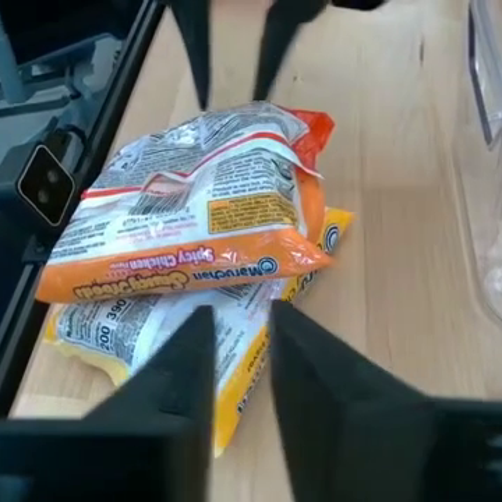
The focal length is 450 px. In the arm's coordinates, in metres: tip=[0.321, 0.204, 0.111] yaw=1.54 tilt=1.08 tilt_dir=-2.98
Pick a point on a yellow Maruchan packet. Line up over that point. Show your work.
Yellow Maruchan packet: pixel (110, 332)
Where the gripper would land: (302, 447)
Error right in the picture ≈ -0.079 m
Error up in the picture ≈ 0.050 m
Picture right, in the arm's axes = (cos(yaw), sin(yaw)) = (cos(1.54), sin(1.54)) = (0.031, 1.000)
Picture up, in the arm's axes = (-sin(yaw), cos(yaw)) = (-1.000, 0.031)
Move = error right × picture right + error up × picture up = -0.079 × (0.031, 1.000) + 0.050 × (-1.000, 0.031) = (-0.052, -0.077) m
New position = tip + move = (0.321, 0.204) + (-0.052, -0.077) = (0.269, 0.127) m
Distance to move = √((-0.052)² + (-0.077)²) = 0.093 m
Lined up to begin with (within 0.02 m)? 0.093 ≥ 0.02, so no
